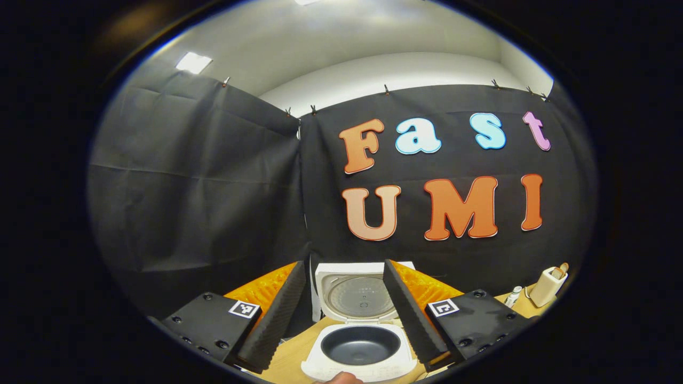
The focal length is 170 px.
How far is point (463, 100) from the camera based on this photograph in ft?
2.06

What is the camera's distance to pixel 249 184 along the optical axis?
736 mm

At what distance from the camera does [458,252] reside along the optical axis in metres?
0.58

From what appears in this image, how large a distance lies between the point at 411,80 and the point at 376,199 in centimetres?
100.1

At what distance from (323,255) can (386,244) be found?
445 millimetres

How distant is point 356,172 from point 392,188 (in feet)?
0.77

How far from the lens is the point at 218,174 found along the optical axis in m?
0.58

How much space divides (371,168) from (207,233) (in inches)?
33.03

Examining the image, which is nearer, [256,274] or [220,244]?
[220,244]

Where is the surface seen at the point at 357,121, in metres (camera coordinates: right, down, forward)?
(0.104, -0.486, 0.945)

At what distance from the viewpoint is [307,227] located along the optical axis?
1.08m

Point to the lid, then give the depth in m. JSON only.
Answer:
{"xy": [356, 293], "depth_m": 0.349}

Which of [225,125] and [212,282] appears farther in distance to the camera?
[225,125]

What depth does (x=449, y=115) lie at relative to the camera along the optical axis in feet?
2.19

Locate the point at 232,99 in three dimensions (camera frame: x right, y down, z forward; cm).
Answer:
(-56.5, -55.1, 62.9)

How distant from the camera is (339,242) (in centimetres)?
99.0

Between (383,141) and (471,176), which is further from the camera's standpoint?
(383,141)

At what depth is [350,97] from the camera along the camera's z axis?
1057 mm
